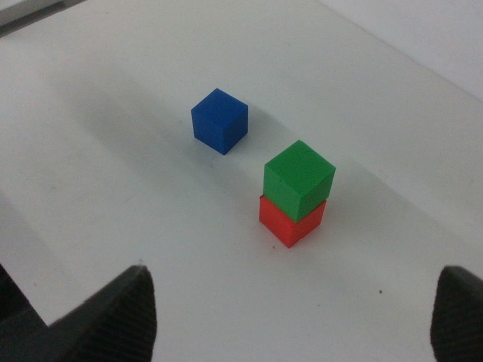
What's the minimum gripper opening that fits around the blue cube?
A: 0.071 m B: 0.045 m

A

